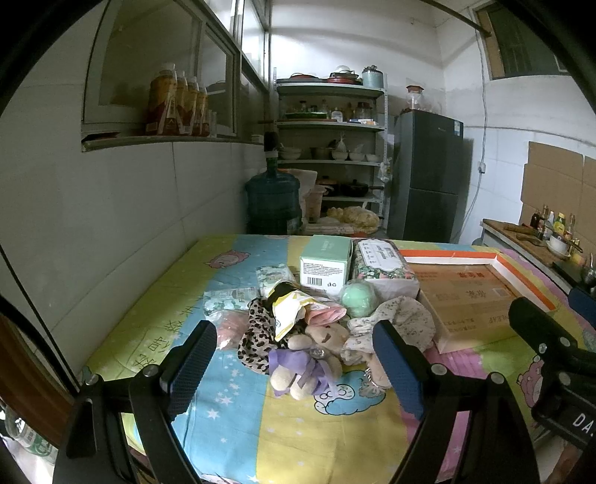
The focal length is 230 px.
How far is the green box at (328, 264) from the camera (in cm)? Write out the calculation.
True size: about 6.7 cm
Edge pixels: (300, 261), (349, 267)
Size in pixels = sqrt((349 - 300)^2 + (267 - 261)^2) = 49 px
Depth = focal length * true size / size in pixels = 230 * 6.7 / 49 = 31.4 cm
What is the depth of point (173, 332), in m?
0.263
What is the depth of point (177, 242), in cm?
47.6
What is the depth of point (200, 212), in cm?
59.8
